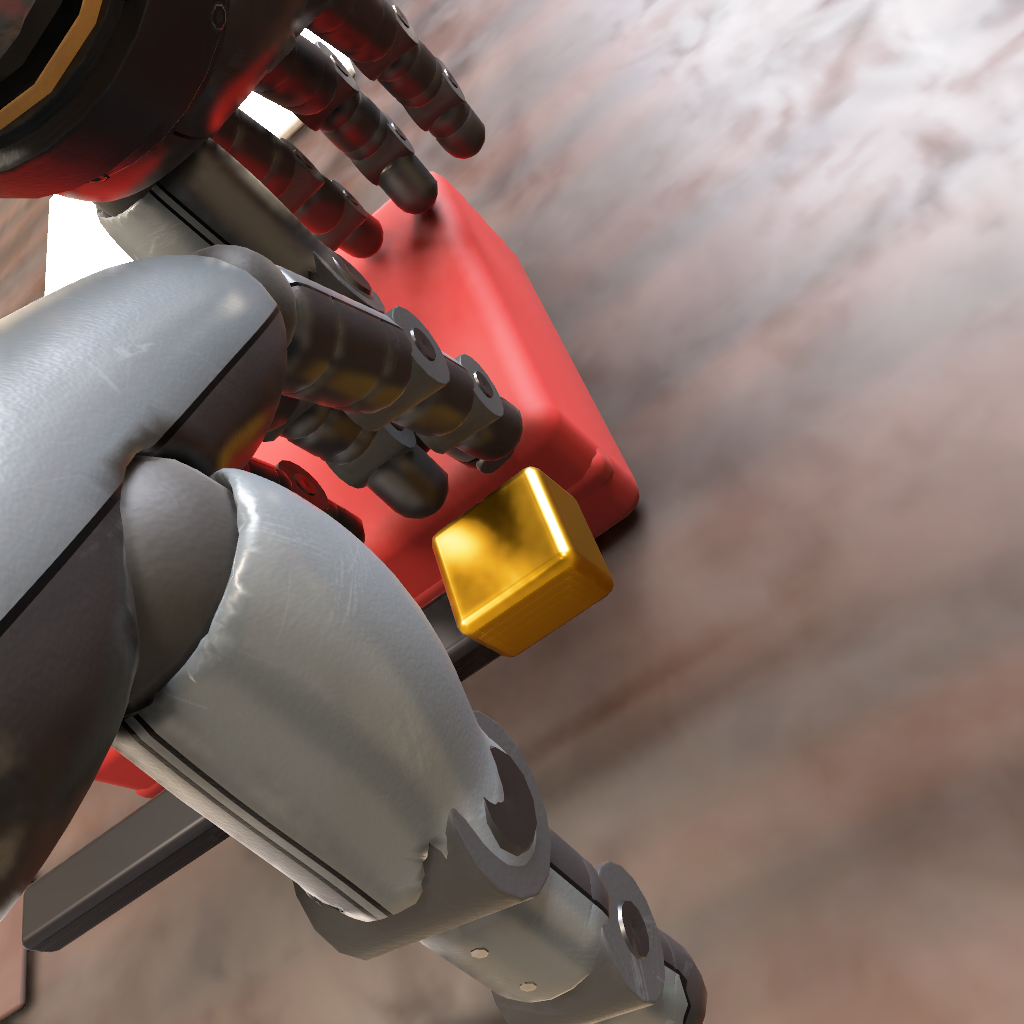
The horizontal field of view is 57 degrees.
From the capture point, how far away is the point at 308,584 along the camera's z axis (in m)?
0.09

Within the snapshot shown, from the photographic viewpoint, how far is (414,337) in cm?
17.2

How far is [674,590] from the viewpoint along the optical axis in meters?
0.27

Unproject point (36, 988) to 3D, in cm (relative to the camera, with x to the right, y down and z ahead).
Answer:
(-18.1, 18.2, 35.8)

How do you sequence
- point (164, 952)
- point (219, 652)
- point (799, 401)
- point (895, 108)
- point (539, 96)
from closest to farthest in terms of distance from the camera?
point (219, 652) → point (799, 401) → point (895, 108) → point (164, 952) → point (539, 96)

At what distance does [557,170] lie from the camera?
384mm

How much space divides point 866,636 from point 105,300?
19.5cm

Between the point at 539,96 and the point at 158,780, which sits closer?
the point at 158,780

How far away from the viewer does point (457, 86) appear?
0.943 ft

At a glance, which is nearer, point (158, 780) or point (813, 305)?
point (158, 780)

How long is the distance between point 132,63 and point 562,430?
0.15m

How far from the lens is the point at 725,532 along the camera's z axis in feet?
0.88

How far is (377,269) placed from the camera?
31.8 cm

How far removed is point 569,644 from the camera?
0.28 m

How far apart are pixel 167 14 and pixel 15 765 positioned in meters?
0.10

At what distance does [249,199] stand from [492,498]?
78 mm

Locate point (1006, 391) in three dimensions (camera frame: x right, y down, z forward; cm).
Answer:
(12.6, -3.1, 23.9)

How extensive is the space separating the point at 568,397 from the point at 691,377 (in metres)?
0.05

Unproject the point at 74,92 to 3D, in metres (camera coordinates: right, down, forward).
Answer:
(-0.056, -0.053, 0.119)

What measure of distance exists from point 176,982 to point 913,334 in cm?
31.2

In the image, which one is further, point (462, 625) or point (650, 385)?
point (650, 385)

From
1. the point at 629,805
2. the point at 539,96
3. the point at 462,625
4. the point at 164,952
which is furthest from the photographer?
the point at 539,96

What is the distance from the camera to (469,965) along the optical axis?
114mm
